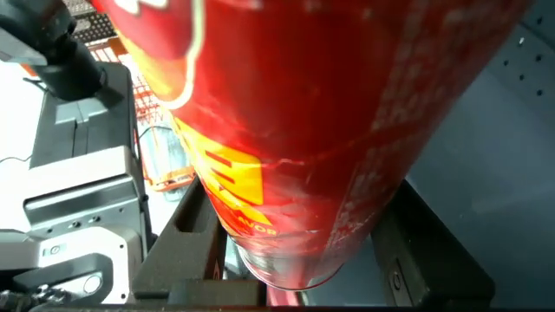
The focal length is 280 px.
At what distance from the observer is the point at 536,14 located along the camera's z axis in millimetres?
294

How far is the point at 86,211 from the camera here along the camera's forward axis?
0.396 metres

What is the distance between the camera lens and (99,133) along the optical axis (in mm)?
441

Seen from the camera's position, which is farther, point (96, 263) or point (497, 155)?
point (96, 263)

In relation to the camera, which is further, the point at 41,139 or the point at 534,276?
the point at 41,139

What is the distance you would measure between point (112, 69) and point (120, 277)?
367 millimetres

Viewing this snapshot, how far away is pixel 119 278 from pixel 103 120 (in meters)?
0.252

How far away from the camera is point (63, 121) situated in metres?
0.453

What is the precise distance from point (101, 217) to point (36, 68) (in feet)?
0.792

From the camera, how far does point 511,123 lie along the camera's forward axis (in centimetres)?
29.8

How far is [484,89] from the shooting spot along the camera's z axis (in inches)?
12.83

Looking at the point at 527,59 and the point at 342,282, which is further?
the point at 527,59

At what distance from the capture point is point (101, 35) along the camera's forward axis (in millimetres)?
624

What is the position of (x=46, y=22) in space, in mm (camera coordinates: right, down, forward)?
(-313, -182, 382)

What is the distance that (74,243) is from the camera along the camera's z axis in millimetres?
362

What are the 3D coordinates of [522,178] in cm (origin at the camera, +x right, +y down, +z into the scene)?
(23.5, 2.2, 26.8)

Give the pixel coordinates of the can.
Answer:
[329,130]

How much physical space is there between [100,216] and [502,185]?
482mm
